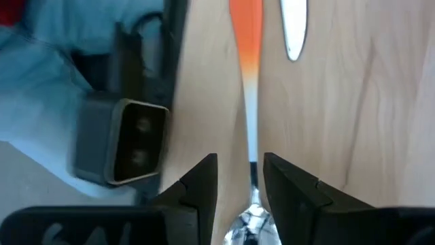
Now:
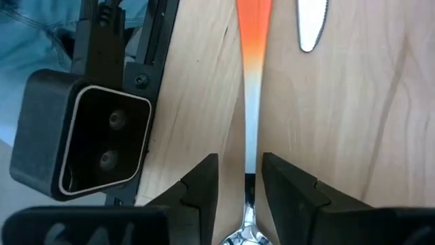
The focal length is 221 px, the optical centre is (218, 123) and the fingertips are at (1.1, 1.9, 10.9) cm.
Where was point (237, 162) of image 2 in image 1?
[242, 153]
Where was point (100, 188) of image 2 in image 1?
[136, 179]
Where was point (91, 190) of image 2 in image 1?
[129, 181]
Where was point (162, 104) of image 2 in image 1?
[176, 109]
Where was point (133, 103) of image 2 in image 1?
[156, 110]
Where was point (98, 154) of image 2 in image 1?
[129, 153]
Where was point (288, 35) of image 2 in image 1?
[278, 48]
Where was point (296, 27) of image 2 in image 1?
[284, 42]
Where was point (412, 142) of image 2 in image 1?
[382, 130]
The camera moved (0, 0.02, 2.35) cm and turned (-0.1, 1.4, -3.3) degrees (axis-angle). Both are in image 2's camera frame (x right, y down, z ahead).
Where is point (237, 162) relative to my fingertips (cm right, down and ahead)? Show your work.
In image 1: (242, 153)
Lens distortion: small
Corrected for the turn = (242, 153) rotated by (0.1, -1.4, 3.3) degrees = (235, 154)
Shift in y = 154 - 162 = -8 px, too small to triangulate
Depth by eye ≈ 11.2 cm
Right of the camera = (x - centre x) × depth / focal length = (237 - 218) × 11.2 / 221 = 1.0 cm
Down from the camera = (y - centre y) × depth / focal length = (162 - 123) × 11.2 / 221 = 2.0 cm
From the fingertips = (right, down, depth) - fingertips = (1.0, 2.0, 11.2) - (1.1, 1.9, 10.9) = (-0.1, 0.1, 0.3) cm
Between the fingers? yes
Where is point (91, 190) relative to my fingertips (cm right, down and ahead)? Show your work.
In image 1: (129, 181)
Lens distortion: small
Corrected for the turn = (129, 181) rotated by (0.1, -1.4, 3.3) degrees = (119, 176)
Shift in x = 119 - 91 = 28 px
Pixels from centre = 119 - 218 = -99 px
Depth = (focal length × move right - pixels from centre × move ahead) / shift = (221 × 0 - (-99) × 2.35) / 28 = (0 - (-232.65)) / 28 = 232.65 / 28 = 8.3 cm
Right of the camera = (x - centre x) × depth / focal length = (91 - 218) × 8.3 / 221 = -4.8 cm
Down from the camera = (y - centre y) × depth / focal length = (190 - 123) × 8.3 / 221 = 2.5 cm
From the fingertips = (right, down, depth) - fingertips = (-4.8, 2.5, 8.3) - (1.1, 1.9, 10.9) = (-5.9, 0.6, -2.6) cm
Between the fingers? no
